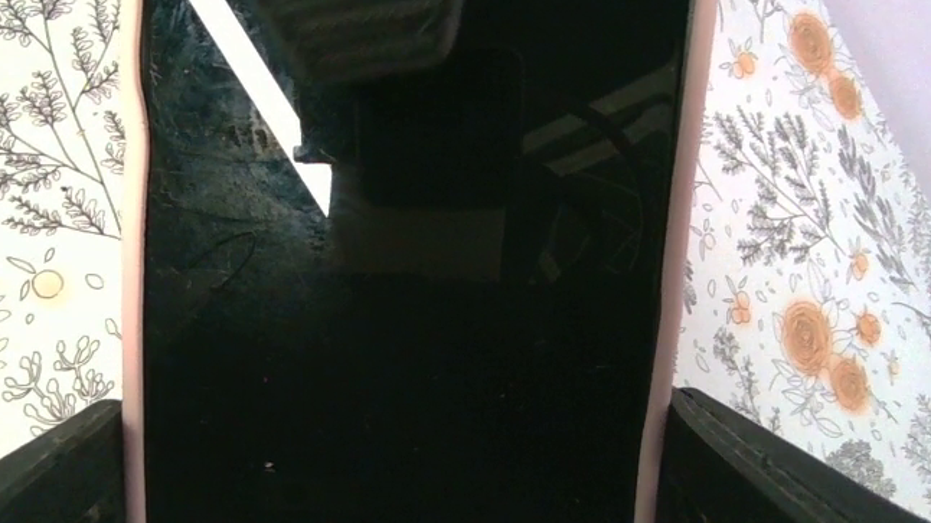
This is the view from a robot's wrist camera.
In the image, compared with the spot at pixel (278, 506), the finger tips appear higher.
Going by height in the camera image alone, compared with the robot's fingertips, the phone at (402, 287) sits higher.
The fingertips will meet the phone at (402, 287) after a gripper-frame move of 0 millimeters right, 24 millimeters up and 3 millimeters forward.
